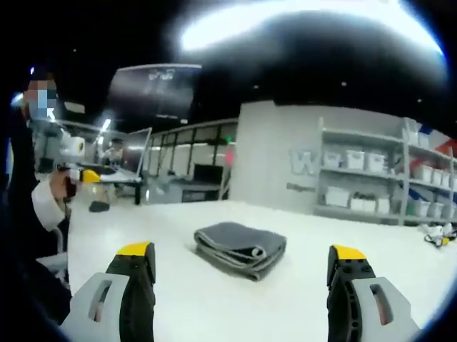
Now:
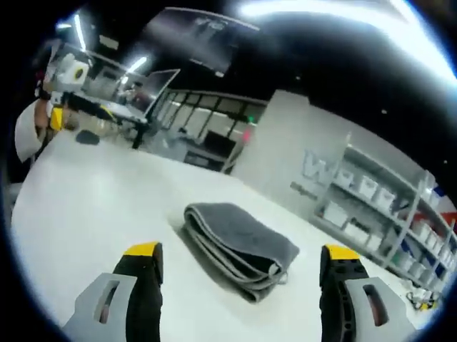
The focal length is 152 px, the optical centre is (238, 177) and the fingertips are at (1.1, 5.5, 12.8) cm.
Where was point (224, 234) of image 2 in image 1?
[224, 241]
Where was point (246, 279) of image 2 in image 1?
[246, 265]
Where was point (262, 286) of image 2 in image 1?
[260, 268]
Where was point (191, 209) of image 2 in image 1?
[197, 233]
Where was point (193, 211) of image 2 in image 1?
[199, 234]
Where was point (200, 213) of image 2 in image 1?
[204, 233]
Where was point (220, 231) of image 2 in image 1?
[221, 241]
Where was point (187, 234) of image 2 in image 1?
[201, 251]
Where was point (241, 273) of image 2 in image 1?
[242, 263]
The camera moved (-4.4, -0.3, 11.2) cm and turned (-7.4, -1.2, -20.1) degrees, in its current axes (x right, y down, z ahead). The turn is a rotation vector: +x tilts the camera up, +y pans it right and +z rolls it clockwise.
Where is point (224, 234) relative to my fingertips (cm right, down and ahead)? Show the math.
Match in image 1: (224, 241)
Lens distortion: too large to triangulate
Depth by eye ≈ 22.5 cm
Right of the camera ≈ -2.2 cm
Down from the camera ≈ 8.9 cm
Offset = (right, down, depth) − fingertips = (-2.2, 8.9, 22.5) − (1.1, 5.5, 12.8) = (-3.3, 3.4, 9.7) cm
Between the fingers? no
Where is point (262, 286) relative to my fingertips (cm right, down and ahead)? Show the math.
Match in image 1: (260, 268)
Lens distortion: too large to triangulate
Depth by eye ≈ 17.2 cm
Right of the camera ≈ 3.3 cm
Down from the camera ≈ 15.5 cm
Offset = (right, down, depth) − fingertips = (3.3, 15.5, 17.2) − (1.1, 5.5, 12.8) = (2.2, 10.0, 4.4) cm
Between the fingers? no
